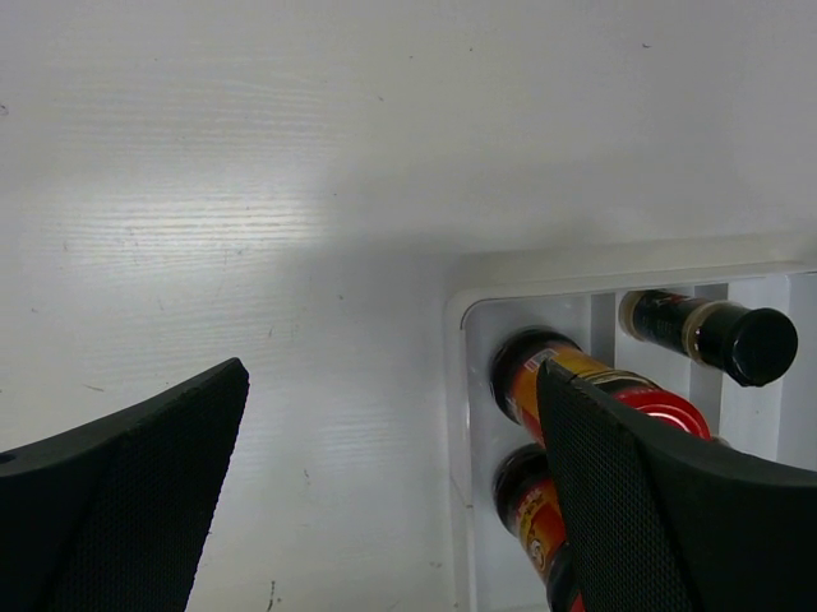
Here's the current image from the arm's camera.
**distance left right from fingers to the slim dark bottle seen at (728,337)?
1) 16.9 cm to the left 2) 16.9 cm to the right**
2

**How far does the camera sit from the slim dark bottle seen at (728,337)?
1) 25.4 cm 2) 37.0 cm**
1

